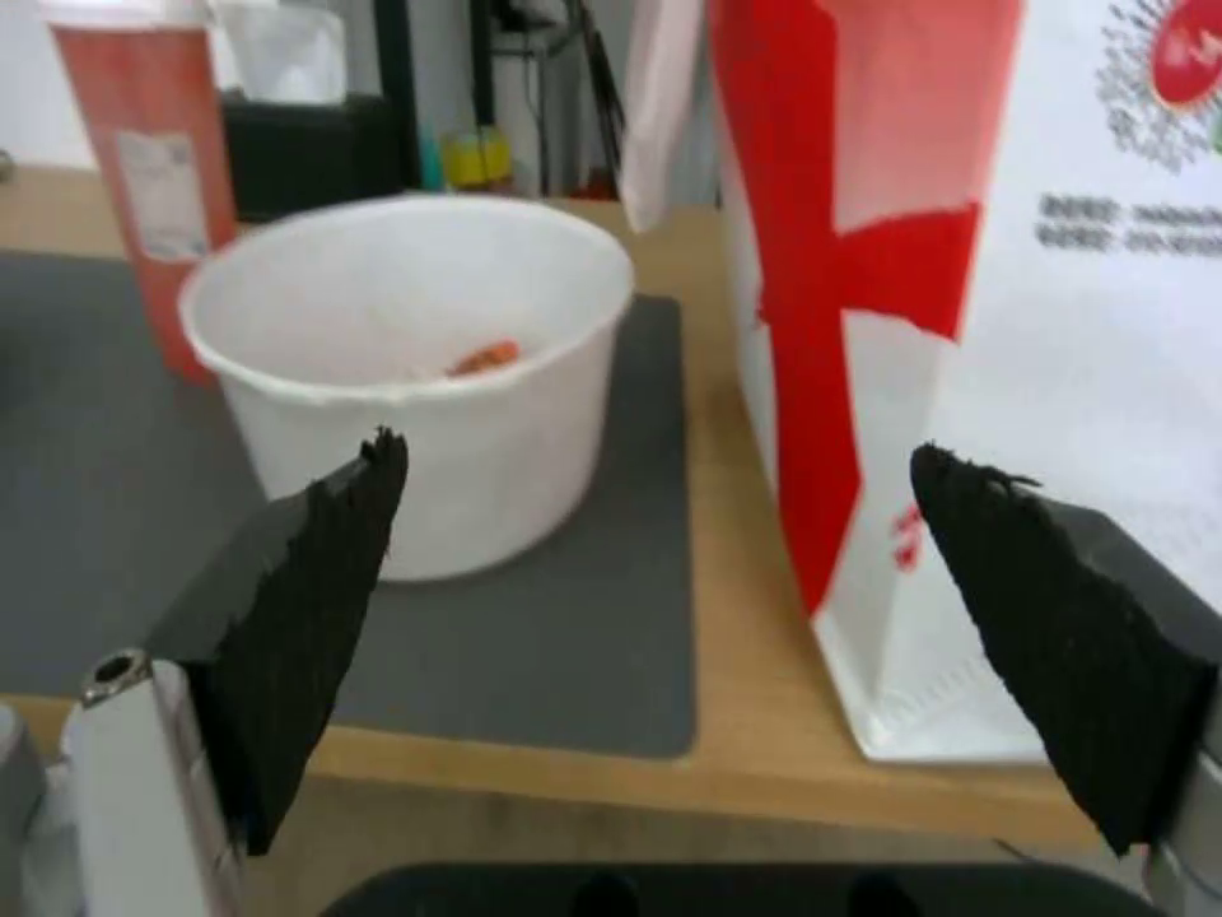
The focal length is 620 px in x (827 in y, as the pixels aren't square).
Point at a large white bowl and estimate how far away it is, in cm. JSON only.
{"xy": [329, 320], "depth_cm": 40.3}
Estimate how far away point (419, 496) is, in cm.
27.3
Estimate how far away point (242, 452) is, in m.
0.38
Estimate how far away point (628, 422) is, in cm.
43.2
